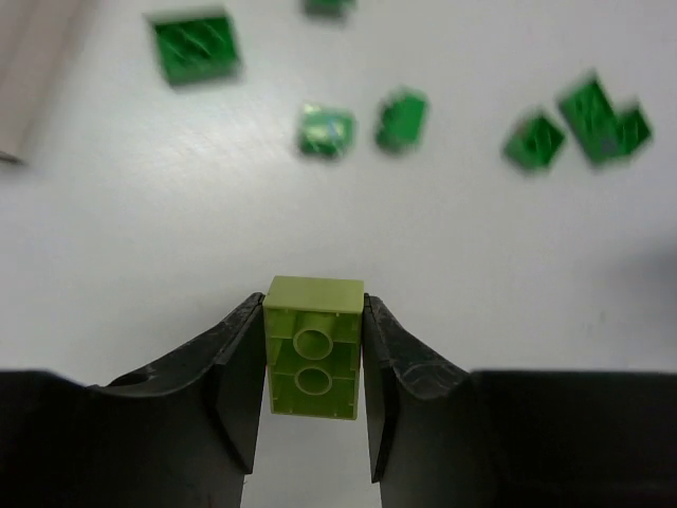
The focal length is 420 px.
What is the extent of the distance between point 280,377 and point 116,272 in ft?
0.573

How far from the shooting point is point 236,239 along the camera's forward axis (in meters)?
0.280

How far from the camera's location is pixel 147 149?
0.862 ft

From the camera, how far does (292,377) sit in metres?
0.142

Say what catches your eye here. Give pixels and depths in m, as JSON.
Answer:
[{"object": "lime green brick", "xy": [314, 349], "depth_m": 0.135}]

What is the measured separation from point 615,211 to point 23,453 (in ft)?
1.352

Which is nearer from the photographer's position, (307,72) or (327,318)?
(327,318)

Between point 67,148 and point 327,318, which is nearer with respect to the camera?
point 327,318

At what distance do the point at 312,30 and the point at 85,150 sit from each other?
0.166 m

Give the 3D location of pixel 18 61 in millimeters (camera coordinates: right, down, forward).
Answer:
(-184, -116, 242)

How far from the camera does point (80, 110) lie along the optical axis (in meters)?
0.252

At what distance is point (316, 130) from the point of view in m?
0.253

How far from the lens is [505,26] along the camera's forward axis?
1.010 feet

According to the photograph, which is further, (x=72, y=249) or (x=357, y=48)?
(x=357, y=48)

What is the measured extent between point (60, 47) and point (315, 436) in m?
0.306

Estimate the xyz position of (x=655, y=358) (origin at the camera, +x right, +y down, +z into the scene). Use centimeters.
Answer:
(29.3, 9.0, 37.0)

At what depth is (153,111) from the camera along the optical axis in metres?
0.261

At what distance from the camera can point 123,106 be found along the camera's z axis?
25.7 centimetres
